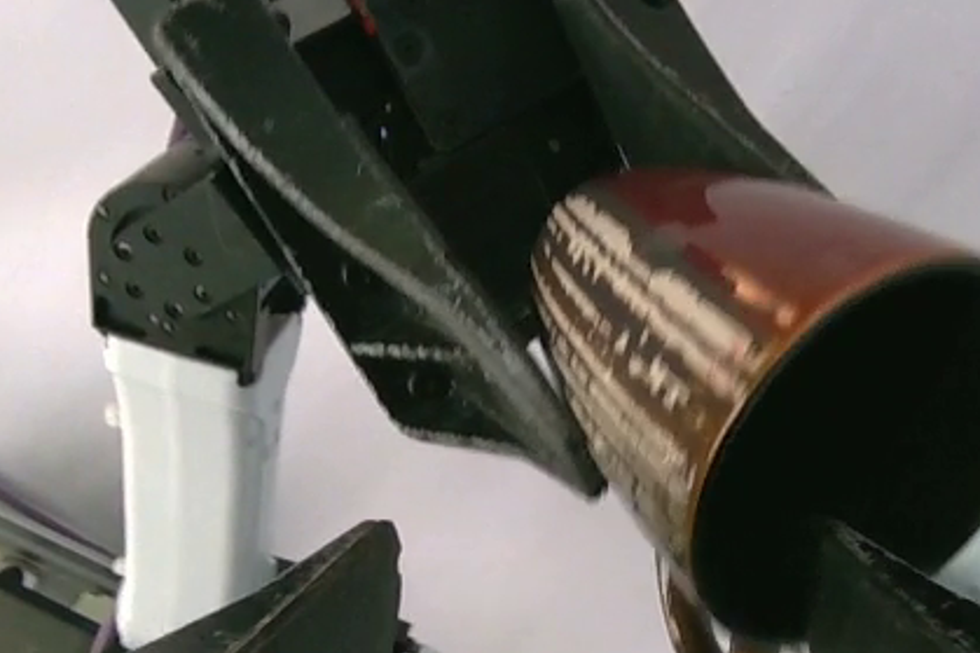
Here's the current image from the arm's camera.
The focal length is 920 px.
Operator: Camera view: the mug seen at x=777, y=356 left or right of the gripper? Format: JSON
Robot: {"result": "right"}
